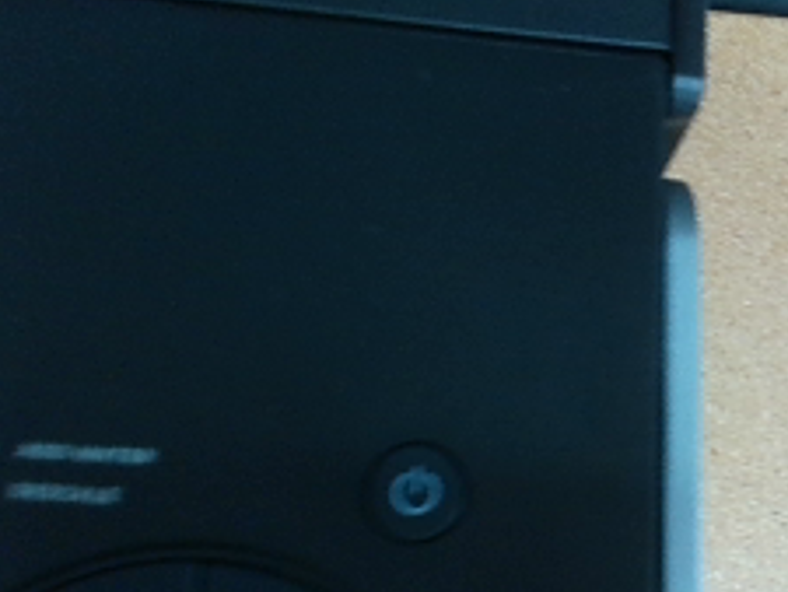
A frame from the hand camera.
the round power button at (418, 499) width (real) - 0.011 m
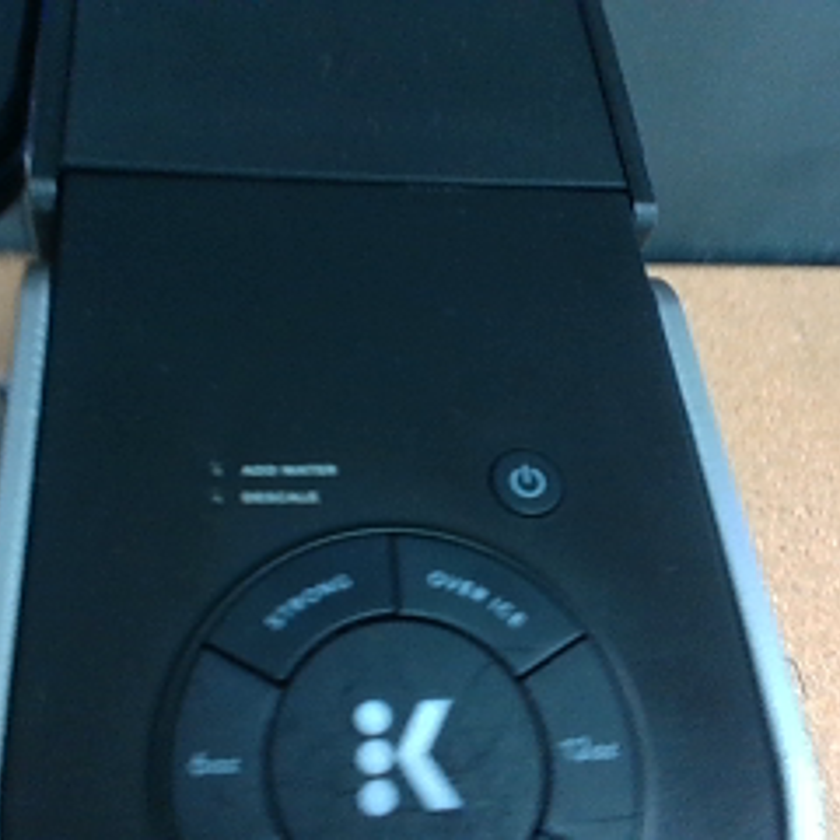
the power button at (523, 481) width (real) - 0.011 m
